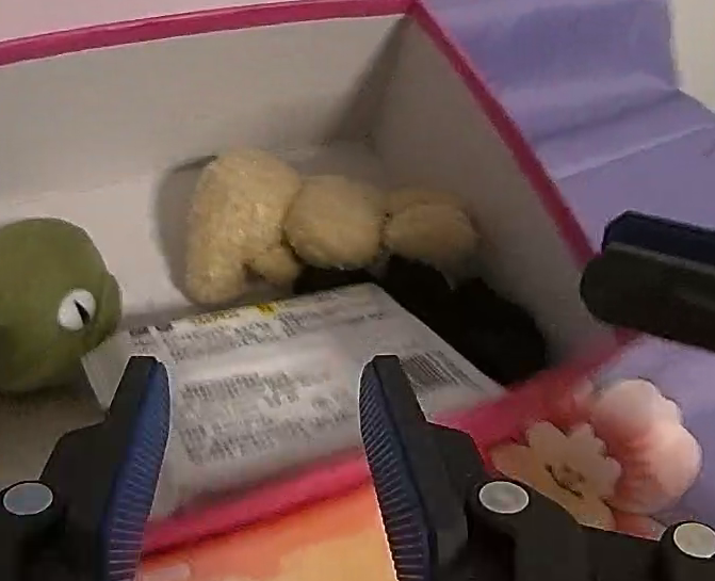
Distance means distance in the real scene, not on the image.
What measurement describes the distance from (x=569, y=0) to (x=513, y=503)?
0.430 metres

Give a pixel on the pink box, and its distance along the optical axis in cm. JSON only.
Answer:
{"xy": [94, 33], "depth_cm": 21.5}

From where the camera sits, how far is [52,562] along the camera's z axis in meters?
0.071

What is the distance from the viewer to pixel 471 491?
3.38 inches

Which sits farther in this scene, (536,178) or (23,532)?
(536,178)

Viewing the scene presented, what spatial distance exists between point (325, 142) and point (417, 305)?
114 millimetres

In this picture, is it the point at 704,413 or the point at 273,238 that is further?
the point at 704,413

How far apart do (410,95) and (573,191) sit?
0.140 metres

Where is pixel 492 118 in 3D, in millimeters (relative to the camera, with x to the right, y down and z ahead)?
(54, -66, 249)

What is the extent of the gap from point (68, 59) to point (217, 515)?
17.4 cm

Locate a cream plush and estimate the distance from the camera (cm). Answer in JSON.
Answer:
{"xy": [307, 225], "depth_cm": 25.8}

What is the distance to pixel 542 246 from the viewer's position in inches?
9.48

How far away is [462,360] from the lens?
0.232 m

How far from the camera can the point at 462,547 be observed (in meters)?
0.079

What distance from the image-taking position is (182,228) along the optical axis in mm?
291

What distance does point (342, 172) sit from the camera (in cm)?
33.2

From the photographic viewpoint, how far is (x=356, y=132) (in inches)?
13.22

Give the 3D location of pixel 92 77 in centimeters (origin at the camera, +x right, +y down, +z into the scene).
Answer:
(-10.3, -8.2, 23.1)
